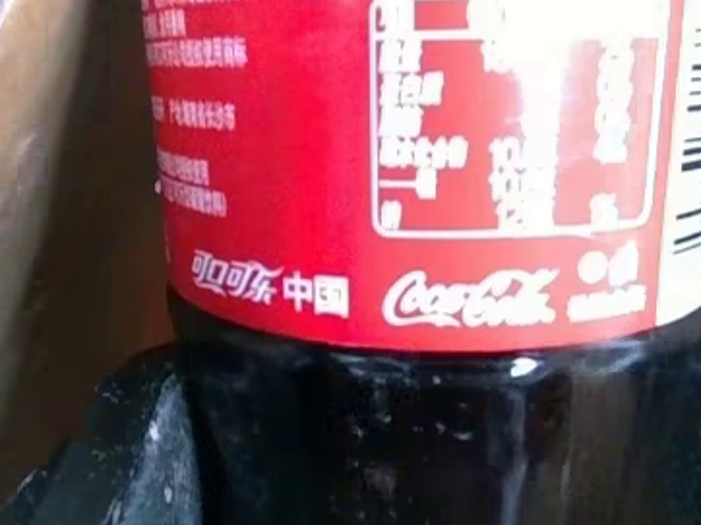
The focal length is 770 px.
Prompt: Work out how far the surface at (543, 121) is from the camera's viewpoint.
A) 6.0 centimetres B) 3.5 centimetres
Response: A

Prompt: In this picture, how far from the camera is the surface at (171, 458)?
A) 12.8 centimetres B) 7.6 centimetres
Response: B

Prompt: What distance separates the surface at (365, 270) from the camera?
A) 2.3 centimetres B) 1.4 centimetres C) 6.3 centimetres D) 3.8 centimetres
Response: C

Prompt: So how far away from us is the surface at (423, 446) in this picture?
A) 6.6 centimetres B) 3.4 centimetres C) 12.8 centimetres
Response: A

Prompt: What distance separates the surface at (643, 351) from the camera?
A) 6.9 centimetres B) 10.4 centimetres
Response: A

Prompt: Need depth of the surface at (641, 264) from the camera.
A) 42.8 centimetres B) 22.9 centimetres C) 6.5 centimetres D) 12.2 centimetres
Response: C

